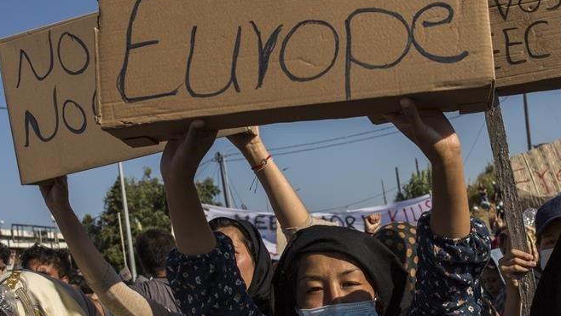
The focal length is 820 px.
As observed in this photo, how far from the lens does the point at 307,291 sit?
2.41 meters

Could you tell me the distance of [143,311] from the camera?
10.6ft

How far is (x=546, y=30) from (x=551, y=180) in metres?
4.06

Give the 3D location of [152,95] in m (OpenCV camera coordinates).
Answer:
(-0.29, -0.14, 1.89)

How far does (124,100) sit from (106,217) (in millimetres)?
41497

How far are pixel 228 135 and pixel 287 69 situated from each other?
968 mm

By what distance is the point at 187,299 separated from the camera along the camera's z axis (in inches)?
85.3

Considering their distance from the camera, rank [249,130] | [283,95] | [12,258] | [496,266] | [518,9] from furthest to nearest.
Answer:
[12,258]
[496,266]
[249,130]
[518,9]
[283,95]

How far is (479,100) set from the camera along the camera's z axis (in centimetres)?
188

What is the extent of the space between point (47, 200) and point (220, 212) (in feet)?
23.8

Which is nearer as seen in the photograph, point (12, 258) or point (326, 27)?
point (326, 27)

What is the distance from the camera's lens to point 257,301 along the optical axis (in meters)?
3.10

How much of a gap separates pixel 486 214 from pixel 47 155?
29.1 m

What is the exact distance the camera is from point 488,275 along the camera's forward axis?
13.8ft

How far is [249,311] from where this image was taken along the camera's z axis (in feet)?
7.35

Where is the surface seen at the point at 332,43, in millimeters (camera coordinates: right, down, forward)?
(116, -257, 1842)

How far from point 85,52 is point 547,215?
7.12ft

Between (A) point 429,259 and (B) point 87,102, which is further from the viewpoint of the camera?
(B) point 87,102

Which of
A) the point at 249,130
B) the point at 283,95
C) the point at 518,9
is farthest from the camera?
the point at 249,130

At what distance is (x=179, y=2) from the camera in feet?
6.31

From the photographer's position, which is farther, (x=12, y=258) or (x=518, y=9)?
(x=12, y=258)

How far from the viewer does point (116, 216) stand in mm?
40602

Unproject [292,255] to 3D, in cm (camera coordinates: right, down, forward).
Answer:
(4, 30, 249)
